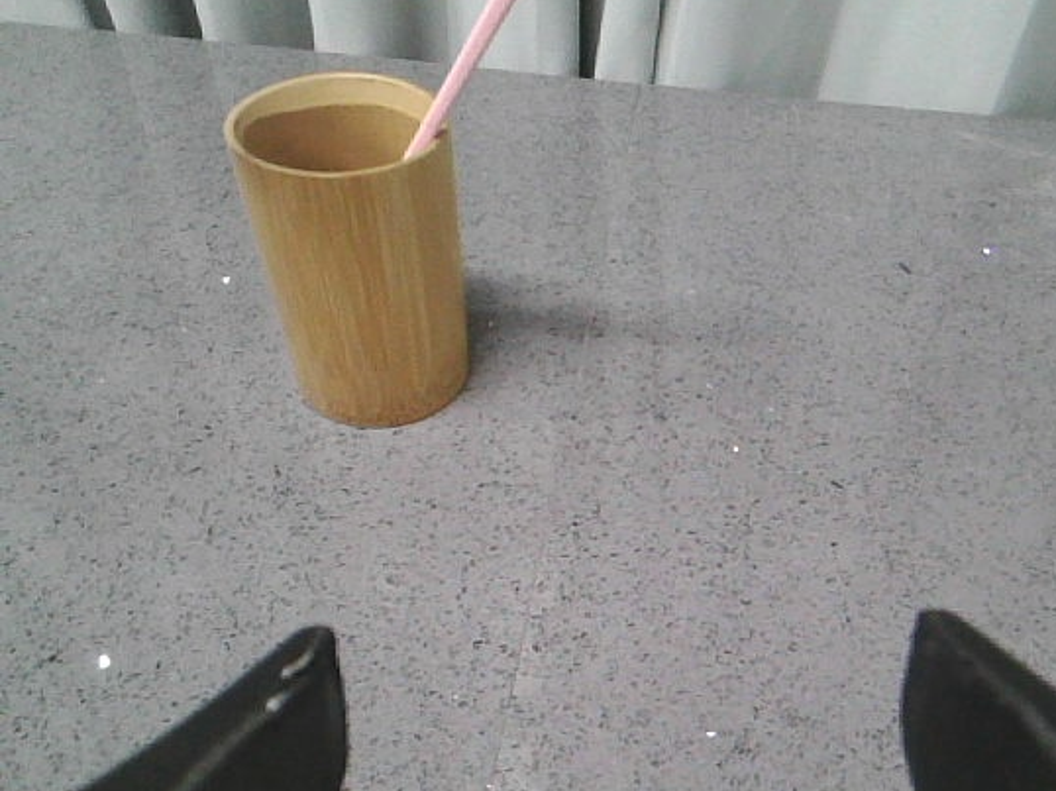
Width of the bamboo holder please.
A) 14cm
B) 8cm
B)
Check the length of the bamboo holder.
A) 15cm
B) 29cm
C) 7cm
D) 4cm
A)
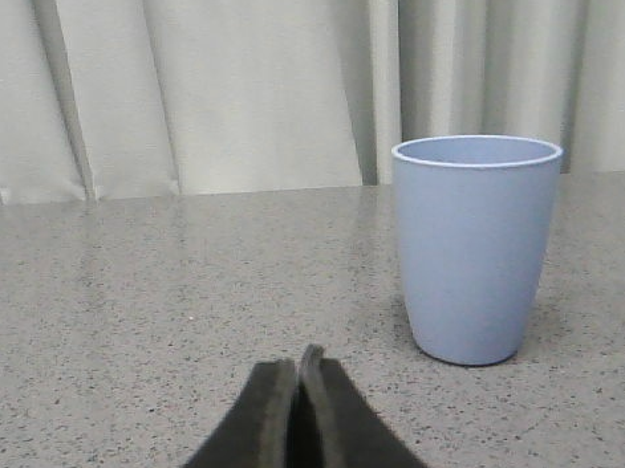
Width of the blue cup please.
A) 13cm
B) 7cm
C) 10cm
B)
Check the length of the blue cup.
A) 26cm
B) 12cm
B)
